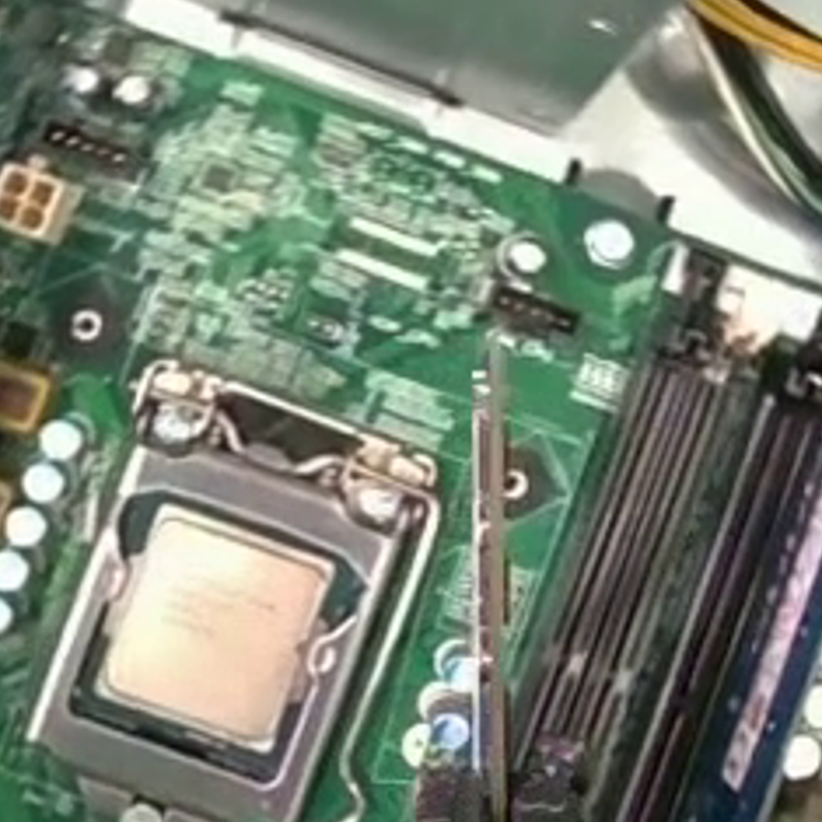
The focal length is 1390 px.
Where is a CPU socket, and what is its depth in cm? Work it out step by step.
Location: (211, 666)
Edge pixels: (168, 816), (303, 411)
Span in pixels = √((303 − 168)² + (816 − 411)²) = 427 px
Physical span ≈ 6.9 cm
Distance from the camera = focal length × physical span / span in pixels = 1390 × 6.9 / 427 = 22.5 cm
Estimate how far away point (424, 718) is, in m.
0.226
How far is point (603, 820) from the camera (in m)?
0.223
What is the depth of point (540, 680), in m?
0.224
